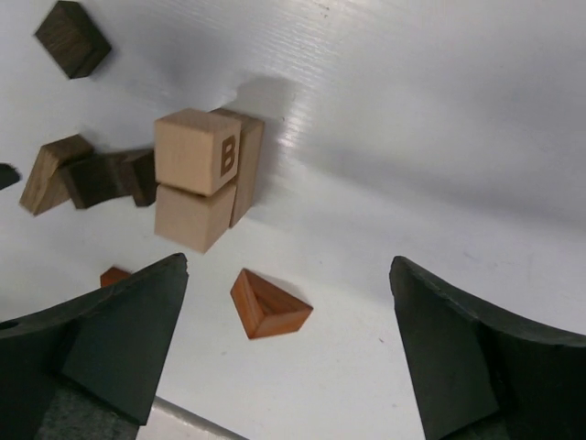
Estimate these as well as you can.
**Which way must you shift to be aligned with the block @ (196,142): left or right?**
Hmm, left.

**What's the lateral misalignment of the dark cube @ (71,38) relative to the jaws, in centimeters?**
12.4 cm to the left, roughly.

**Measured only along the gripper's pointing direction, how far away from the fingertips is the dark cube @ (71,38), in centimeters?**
Close to 12.2 cm.

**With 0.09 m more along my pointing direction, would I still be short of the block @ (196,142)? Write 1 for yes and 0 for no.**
0

